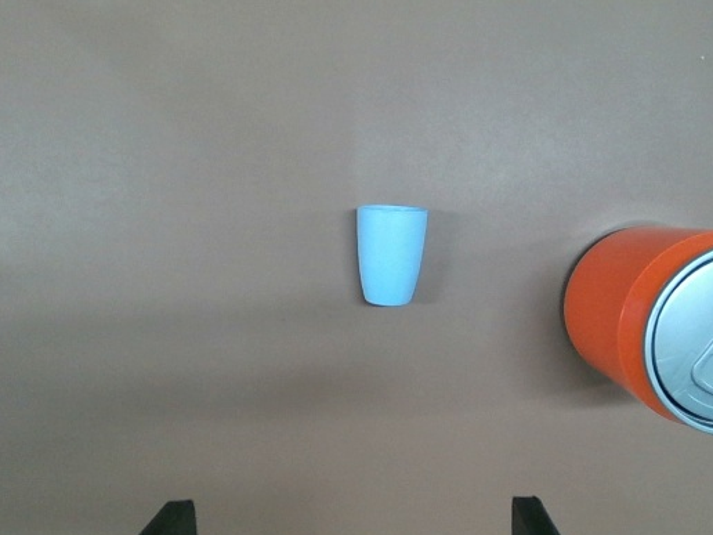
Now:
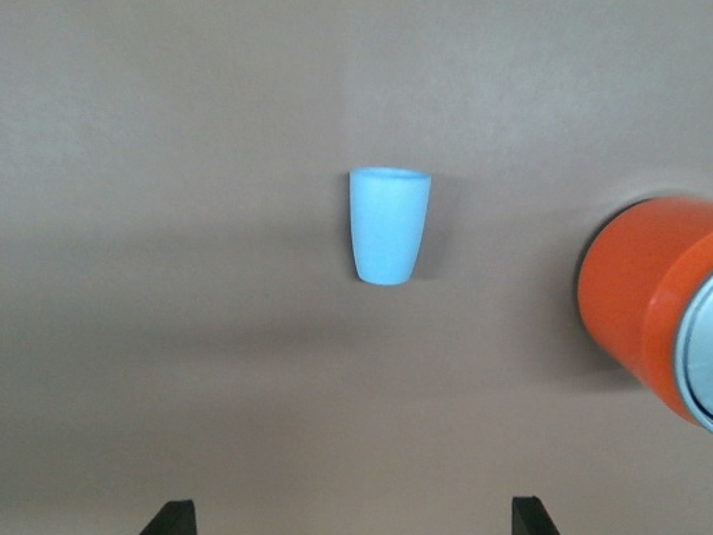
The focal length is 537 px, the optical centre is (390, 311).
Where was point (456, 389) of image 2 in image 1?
[456, 405]
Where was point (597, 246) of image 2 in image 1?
[579, 270]
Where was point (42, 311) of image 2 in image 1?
[80, 335]
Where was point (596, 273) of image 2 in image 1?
[578, 293]
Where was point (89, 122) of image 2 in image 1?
[133, 168]
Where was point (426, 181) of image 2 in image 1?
[423, 214]
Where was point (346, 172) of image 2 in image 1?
[353, 208]
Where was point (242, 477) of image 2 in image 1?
[257, 493]
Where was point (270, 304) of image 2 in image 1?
[286, 327]
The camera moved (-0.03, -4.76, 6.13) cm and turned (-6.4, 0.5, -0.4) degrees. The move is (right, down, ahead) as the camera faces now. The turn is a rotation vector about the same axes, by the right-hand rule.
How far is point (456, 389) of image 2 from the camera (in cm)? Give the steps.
Match in image 1: (456, 405)
Lens distortion: small
Corrected for the turn = (456, 405) rotated by (6.4, -0.5, 0.4) degrees = (450, 344)
Disparity in y = 344 - 389 = -45 px
Pixels from centre = 344 - 311 = 33 px
Depth = (focal length * move down - pixels from centre * move ahead) / disparity = (537 * (-4.76) - 33 * 6.13) / (-45) = (-2556.12 - 202.29) / (-45) = -2758.41 / (-45) = 61.3 cm
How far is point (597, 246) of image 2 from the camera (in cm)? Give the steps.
Match in image 1: (579, 270)
Lens distortion: small
Corrected for the turn = (579, 270) rotated by (6.4, -0.5, 0.4) degrees = (577, 210)
Disparity in y = 210 - 246 = -36 px
Pixels from centre = 210 - 311 = -101 px
Depth = (focal length * move down - pixels from centre * move ahead) / disparity = (537 * (-4.76) - (-101) * 6.13) / (-36) = (-2556.12 - (-619.13)) / (-36) = -1936.99 / (-36) = 53.8 cm
